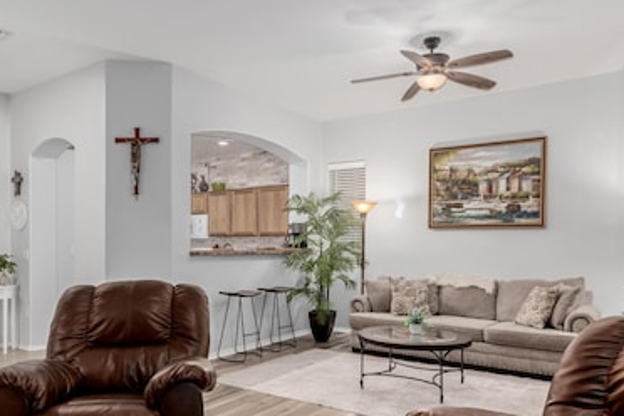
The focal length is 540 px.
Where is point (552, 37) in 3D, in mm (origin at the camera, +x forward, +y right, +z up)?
(4670, 1957, 1383)

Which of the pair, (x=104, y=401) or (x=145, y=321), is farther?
(x=145, y=321)

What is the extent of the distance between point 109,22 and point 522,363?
15.2 ft

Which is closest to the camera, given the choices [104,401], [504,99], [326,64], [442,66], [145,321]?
[104,401]

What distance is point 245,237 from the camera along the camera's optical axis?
8.97 metres

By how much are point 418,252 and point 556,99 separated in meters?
2.25

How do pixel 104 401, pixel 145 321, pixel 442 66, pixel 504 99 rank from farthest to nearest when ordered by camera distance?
pixel 504 99
pixel 442 66
pixel 145 321
pixel 104 401

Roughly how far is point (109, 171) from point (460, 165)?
3.94 meters

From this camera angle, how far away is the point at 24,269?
5725 mm

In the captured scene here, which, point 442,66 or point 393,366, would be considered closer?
point 442,66

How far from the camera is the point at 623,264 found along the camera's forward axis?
219 inches

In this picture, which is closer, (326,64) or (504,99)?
(326,64)

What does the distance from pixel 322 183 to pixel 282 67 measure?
8.30 ft

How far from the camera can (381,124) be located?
280 inches

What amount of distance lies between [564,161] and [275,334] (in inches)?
147

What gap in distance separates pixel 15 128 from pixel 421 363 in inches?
201

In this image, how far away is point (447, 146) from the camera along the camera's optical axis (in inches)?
260

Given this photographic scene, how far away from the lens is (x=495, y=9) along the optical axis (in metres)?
4.06

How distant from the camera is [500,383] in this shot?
4809 millimetres

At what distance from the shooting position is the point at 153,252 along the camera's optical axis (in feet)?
16.5

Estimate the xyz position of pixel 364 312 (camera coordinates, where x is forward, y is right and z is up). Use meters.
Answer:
(6.06, 0.58, -1.19)

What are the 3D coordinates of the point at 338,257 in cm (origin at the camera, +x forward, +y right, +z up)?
(654, 30, -61)

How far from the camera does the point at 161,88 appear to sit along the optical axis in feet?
16.8
